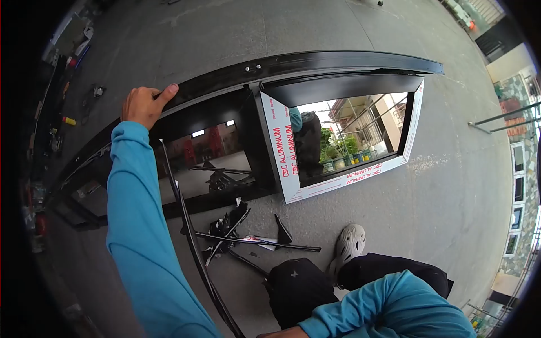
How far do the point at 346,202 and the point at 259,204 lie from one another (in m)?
0.33

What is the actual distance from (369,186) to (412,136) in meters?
0.27

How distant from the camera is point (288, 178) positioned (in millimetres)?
515

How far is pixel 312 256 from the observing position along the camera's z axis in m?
0.61

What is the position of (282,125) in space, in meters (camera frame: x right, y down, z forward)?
(-0.009, -0.098, 0.409)

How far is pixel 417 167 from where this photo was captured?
677mm

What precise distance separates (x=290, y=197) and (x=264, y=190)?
10.0 cm

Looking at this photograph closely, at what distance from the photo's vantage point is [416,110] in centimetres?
47.3

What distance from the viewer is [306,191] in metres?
0.57

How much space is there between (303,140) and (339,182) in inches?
8.68

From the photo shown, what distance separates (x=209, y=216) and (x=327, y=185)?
0.42 metres

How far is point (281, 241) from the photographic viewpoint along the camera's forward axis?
59.7 centimetres

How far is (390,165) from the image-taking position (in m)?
0.60

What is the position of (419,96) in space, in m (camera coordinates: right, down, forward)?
(0.464, -0.243, 0.440)

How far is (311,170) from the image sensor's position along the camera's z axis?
2.888 feet

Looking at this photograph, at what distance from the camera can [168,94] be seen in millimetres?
230

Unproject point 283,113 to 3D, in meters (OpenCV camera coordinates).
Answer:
(-0.007, -0.122, 0.391)
